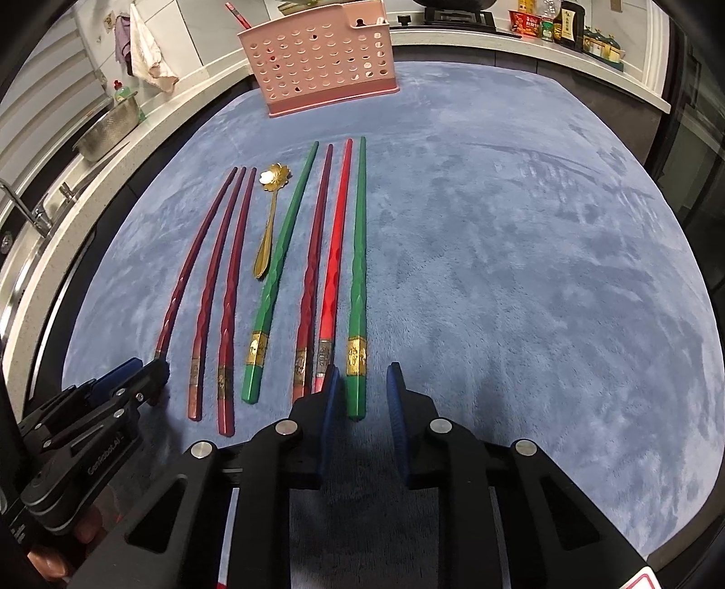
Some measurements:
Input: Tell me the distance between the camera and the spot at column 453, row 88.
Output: Somewhere near 28.7 cm.
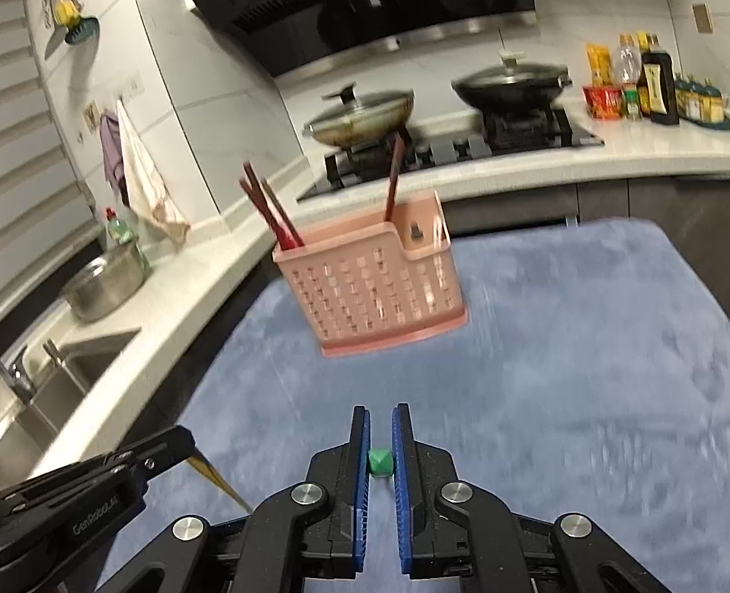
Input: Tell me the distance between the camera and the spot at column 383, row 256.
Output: Somewhere near 39.5 cm.
